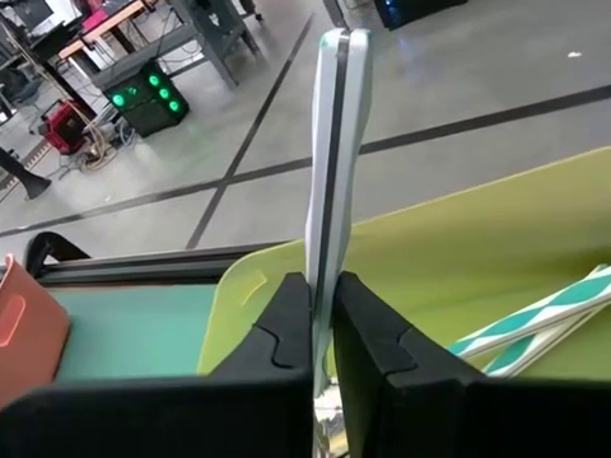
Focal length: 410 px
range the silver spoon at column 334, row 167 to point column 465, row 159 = 1.6 m
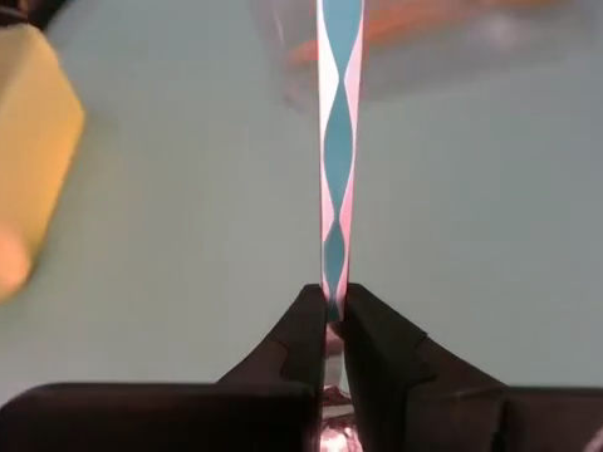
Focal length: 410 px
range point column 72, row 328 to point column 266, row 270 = 0.1 m
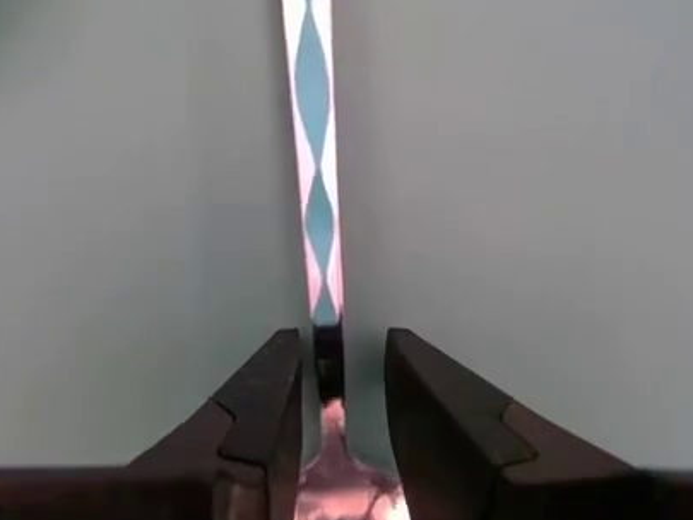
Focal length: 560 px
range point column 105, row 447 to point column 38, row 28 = 0.1 m
